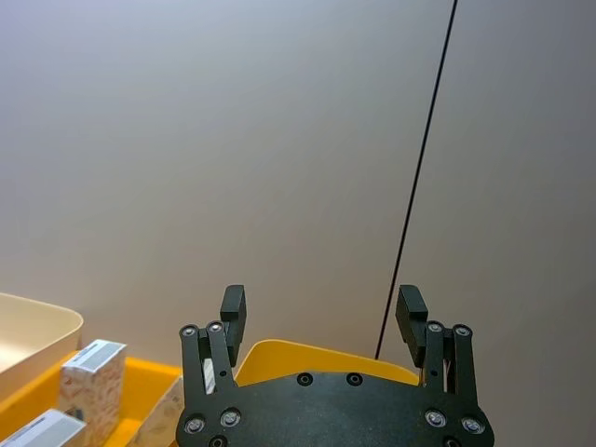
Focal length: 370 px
Is the spot at (424, 284) less than 76 centimetres out from the lens? Write 1 for yes and 0 for no. 1
Of the two, the spot at (59, 402) and the spot at (321, 429), which one is farther back? spot at (59, 402)
Are the camera and the spot at (239, 81) separated by more than 27 centimetres? Write 1 for yes and 0 for no. 1
